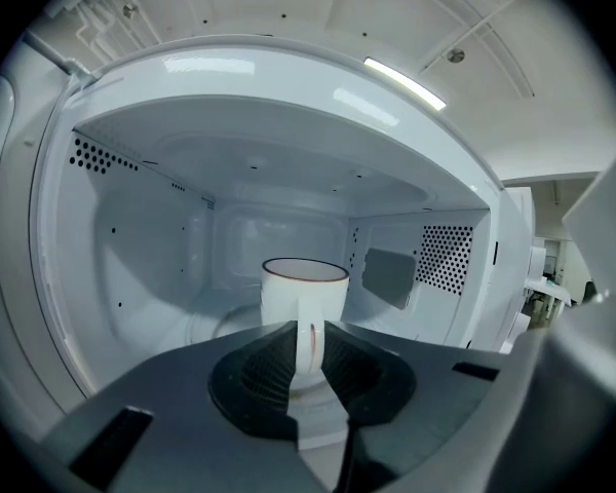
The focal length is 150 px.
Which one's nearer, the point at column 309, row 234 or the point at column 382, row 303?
the point at column 382, row 303
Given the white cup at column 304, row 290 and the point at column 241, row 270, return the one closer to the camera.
the white cup at column 304, row 290
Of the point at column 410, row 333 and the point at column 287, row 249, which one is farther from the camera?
the point at column 287, row 249
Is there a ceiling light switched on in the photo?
Yes, there is.
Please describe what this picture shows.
A gripper holds a white mug by its handle in front of the open, white interior of a microwave oven.
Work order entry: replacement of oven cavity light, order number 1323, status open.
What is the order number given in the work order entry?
1323
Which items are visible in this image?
A white mug with a dark rim, an open microwave oven, a gripper and a ceiling light are visible.
